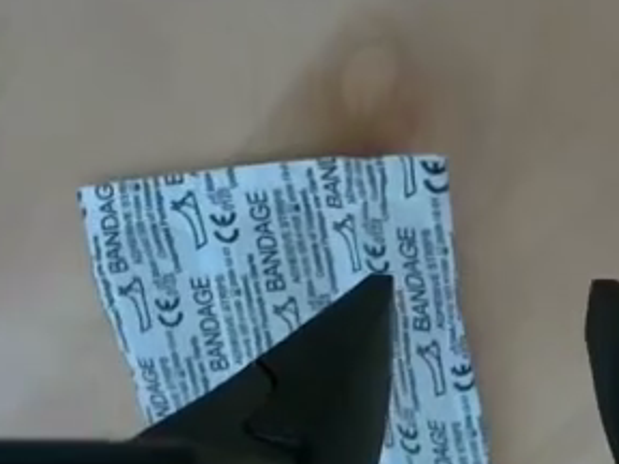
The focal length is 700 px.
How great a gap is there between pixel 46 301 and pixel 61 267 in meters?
0.011

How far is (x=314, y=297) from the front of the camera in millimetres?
156

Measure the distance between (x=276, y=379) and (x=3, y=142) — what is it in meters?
0.117

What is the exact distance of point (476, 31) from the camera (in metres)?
0.127

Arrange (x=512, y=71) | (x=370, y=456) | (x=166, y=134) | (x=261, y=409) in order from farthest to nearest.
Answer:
(x=166, y=134), (x=512, y=71), (x=370, y=456), (x=261, y=409)

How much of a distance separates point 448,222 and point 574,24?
4.6 cm

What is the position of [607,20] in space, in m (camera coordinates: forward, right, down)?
(0.119, 0.055, -0.039)

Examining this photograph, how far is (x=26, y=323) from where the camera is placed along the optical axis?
181 mm

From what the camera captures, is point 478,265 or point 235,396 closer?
point 235,396

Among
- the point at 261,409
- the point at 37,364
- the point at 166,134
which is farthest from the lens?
the point at 37,364

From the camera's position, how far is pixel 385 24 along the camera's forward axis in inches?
5.17

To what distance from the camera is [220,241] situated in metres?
0.158

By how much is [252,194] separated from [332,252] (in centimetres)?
2.1

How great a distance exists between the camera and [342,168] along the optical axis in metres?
0.142

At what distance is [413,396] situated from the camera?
6.18 inches

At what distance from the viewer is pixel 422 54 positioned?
131 mm

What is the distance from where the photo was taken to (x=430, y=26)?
12.9 cm

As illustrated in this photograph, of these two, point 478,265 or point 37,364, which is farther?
point 37,364

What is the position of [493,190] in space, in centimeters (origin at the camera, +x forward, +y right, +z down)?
(13.7, 3.7, -0.8)

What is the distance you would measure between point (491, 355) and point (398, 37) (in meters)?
0.071

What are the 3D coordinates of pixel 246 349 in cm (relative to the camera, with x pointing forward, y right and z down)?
(16.5, -1.4, 2.6)

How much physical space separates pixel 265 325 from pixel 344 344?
0.273 ft

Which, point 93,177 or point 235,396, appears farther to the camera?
point 93,177
